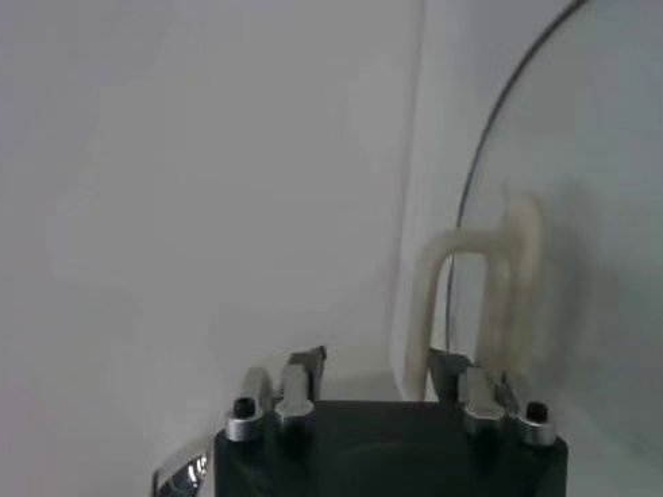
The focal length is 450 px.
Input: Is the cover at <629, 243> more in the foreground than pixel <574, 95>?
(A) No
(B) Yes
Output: (B) Yes
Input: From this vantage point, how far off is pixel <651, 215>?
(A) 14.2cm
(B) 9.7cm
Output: (A) 14.2cm
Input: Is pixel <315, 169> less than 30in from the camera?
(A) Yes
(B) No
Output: (A) Yes
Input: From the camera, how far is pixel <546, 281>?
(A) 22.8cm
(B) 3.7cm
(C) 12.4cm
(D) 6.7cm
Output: (A) 22.8cm
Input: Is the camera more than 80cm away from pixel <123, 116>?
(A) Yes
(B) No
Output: (B) No
